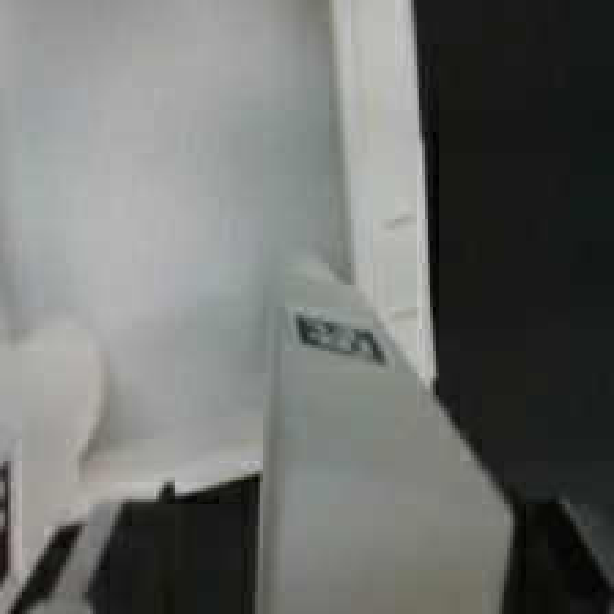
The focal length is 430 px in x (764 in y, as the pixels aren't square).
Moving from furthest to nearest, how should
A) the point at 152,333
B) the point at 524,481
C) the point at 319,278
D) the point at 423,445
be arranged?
the point at 524,481 → the point at 152,333 → the point at 319,278 → the point at 423,445

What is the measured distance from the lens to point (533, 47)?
0.186m

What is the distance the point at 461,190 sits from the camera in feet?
0.624

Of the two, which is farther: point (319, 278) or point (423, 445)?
point (319, 278)

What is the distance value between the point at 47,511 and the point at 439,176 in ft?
0.537

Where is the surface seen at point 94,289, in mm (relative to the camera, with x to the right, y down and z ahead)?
(-90, -3, 180)

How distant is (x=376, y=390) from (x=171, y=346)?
0.413 ft

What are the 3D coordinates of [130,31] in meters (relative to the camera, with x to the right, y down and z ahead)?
(-0.071, -0.060, 0.170)

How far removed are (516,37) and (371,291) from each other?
0.092 m

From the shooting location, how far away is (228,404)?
0.623ft

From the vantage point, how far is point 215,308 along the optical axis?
18.5cm

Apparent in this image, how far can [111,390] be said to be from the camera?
185 mm

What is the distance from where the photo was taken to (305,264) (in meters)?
0.174

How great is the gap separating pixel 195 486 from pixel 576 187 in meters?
0.179

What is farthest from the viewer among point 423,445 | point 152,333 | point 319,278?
point 152,333

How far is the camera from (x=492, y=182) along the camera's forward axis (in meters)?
0.191

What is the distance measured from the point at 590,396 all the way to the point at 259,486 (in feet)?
0.520

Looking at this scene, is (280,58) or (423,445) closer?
(423,445)

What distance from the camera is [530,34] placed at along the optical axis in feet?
0.607

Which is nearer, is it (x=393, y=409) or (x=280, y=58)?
(x=393, y=409)

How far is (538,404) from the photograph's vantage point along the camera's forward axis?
0.204 metres

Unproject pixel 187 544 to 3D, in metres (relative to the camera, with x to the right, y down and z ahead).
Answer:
(-0.057, 0.063, 0.200)
